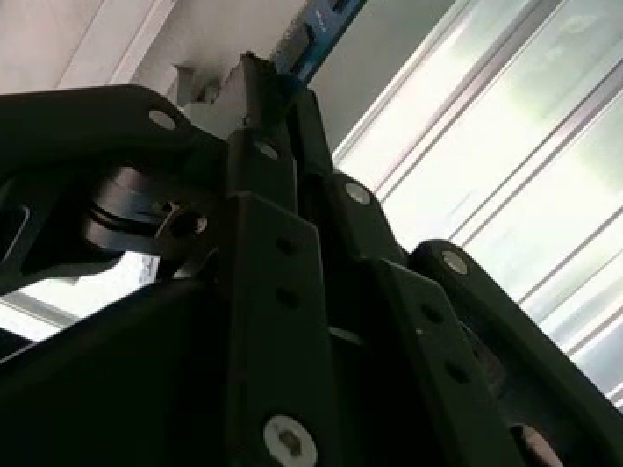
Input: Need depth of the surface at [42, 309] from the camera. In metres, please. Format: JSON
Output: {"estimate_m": 0.28}
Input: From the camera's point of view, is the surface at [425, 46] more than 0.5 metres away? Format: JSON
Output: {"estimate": false}
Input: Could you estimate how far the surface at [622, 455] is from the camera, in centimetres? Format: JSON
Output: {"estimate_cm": 10}
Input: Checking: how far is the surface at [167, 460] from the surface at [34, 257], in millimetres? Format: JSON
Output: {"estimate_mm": 48}
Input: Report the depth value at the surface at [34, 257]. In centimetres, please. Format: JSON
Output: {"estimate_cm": 10}
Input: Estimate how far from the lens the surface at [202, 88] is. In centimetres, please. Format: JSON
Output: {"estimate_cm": 22}
